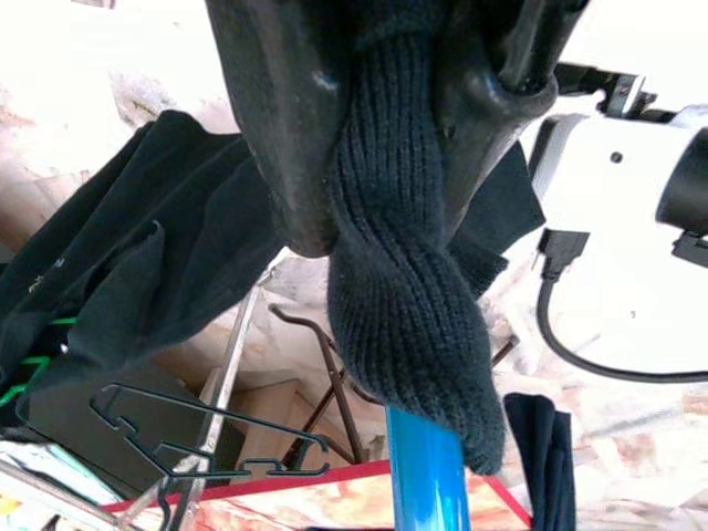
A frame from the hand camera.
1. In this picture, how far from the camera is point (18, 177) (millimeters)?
1196 mm.
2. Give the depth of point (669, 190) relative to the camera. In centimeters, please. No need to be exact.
20 cm.
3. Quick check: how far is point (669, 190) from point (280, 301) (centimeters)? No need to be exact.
121 cm.
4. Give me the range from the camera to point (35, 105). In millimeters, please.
1047 mm.
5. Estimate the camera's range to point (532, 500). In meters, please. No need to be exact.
0.68 m.
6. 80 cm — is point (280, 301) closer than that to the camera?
No.
